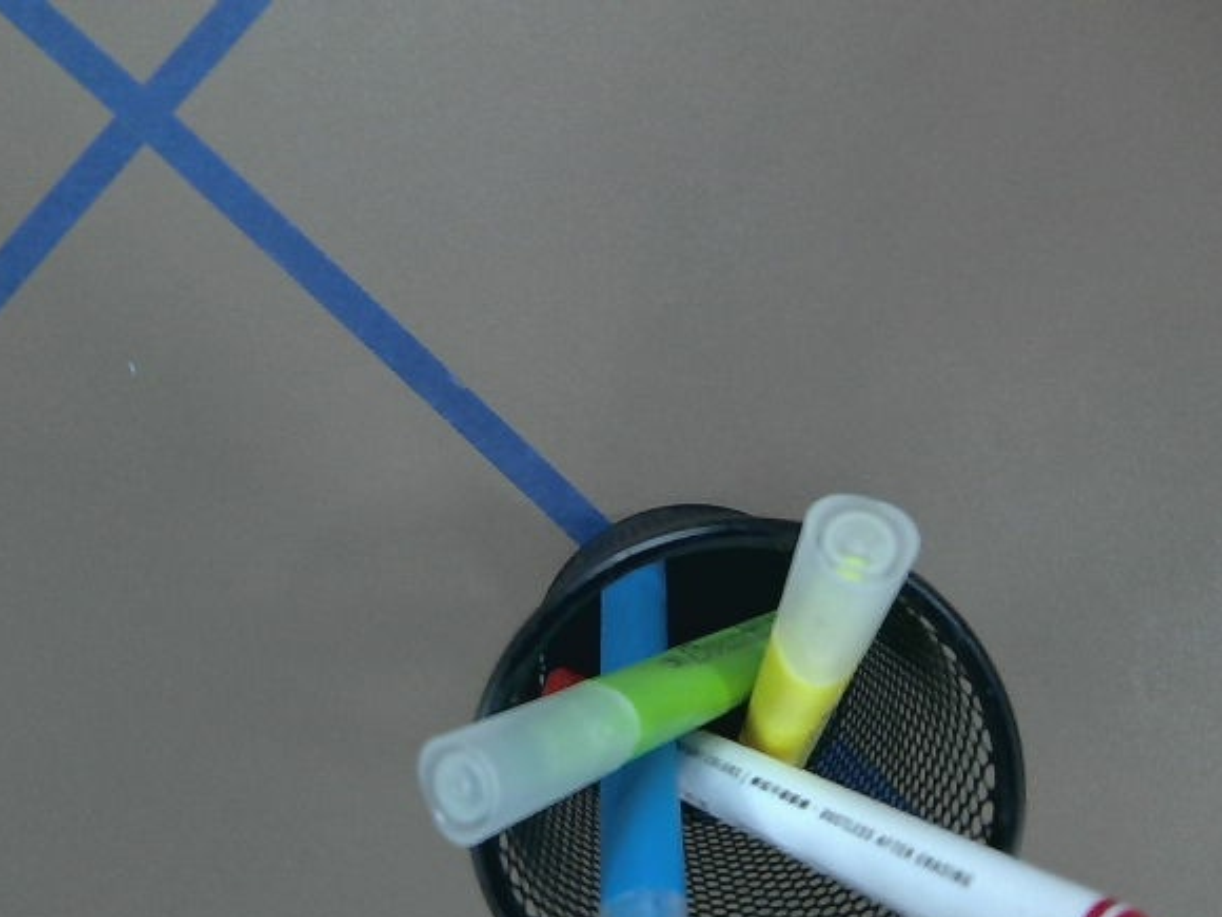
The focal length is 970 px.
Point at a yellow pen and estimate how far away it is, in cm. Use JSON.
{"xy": [856, 553], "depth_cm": 14.1}
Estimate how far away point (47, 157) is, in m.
0.245
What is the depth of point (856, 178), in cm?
24.7
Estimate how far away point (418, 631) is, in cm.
25.2
